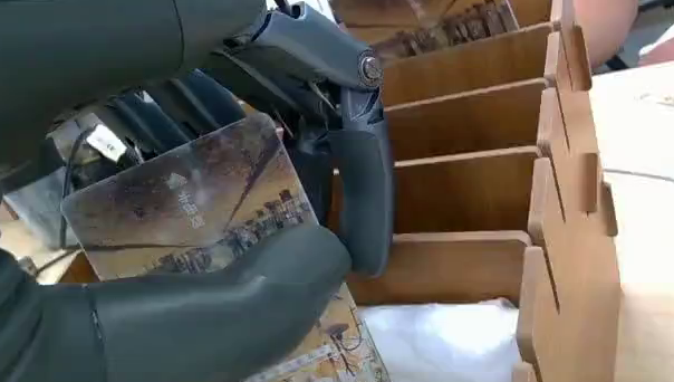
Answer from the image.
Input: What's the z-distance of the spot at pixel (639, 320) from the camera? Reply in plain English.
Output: That's 19.4 cm.
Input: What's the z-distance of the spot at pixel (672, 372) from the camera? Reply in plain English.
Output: That's 16.8 cm.
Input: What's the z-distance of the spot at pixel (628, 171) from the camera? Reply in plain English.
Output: That's 30.9 cm.
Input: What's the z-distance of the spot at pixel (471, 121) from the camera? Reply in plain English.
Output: That's 17.8 cm.
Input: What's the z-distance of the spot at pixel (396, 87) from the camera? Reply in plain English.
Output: That's 22.4 cm.
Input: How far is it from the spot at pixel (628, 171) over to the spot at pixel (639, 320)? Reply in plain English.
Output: About 14.7 cm, straight-line.
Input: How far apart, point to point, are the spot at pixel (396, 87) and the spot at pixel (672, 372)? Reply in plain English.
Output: Straight line: 15.1 cm.
